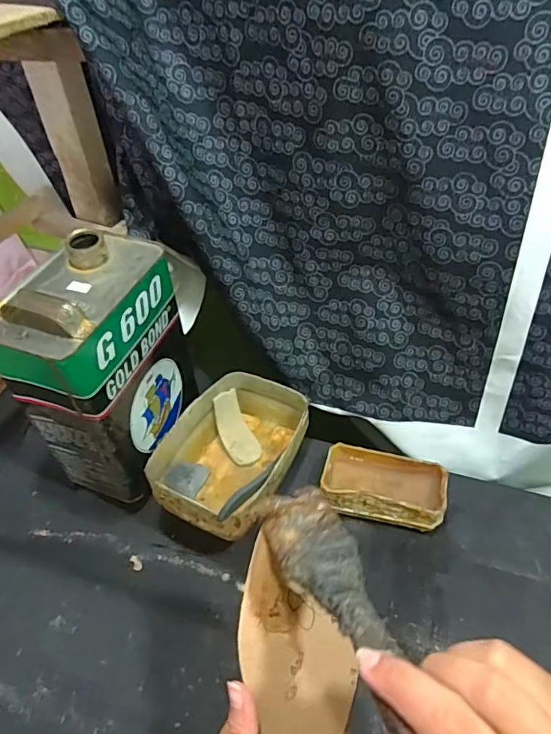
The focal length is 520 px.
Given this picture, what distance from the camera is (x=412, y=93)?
480 millimetres

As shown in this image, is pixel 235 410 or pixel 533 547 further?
pixel 235 410

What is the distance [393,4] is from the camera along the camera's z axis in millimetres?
442

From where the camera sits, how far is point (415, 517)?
517 mm

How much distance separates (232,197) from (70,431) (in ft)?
1.104

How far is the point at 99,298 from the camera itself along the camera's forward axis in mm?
468

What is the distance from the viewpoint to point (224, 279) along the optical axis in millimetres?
622

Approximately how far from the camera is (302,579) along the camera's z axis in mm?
244

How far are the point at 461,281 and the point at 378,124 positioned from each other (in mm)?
191

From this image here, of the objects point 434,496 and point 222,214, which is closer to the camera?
point 434,496

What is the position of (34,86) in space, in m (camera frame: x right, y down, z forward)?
(-0.289, -0.337, 0.622)

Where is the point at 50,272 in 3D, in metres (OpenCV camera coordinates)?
(-0.212, -0.089, 0.490)

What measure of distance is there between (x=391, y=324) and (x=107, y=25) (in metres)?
0.446

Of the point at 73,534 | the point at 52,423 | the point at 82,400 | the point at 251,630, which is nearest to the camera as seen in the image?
the point at 251,630

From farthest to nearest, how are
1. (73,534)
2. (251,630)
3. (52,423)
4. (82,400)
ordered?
(73,534) → (52,423) → (82,400) → (251,630)

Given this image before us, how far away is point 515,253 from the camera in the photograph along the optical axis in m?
0.533

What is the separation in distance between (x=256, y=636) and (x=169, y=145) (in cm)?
48.4

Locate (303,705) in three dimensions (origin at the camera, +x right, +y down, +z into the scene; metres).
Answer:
(0.016, 0.192, 0.294)

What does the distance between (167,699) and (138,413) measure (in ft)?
0.837

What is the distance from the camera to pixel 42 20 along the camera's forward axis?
1.580 feet

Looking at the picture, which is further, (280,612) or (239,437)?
(239,437)

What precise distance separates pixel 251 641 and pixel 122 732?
230 mm

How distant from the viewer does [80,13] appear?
49.0 centimetres
